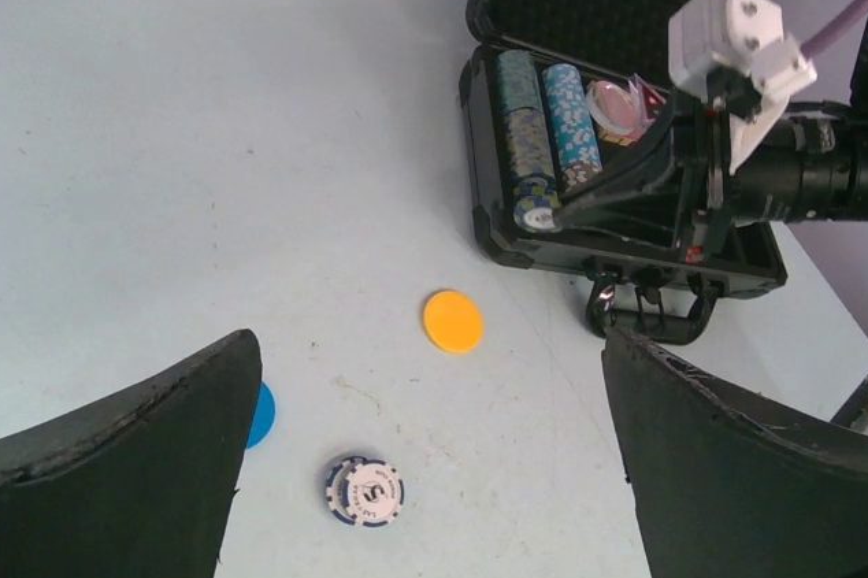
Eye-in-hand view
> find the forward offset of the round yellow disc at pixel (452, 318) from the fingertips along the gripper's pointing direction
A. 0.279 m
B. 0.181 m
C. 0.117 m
B
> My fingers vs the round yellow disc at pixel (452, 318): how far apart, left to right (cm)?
right 1.4 cm
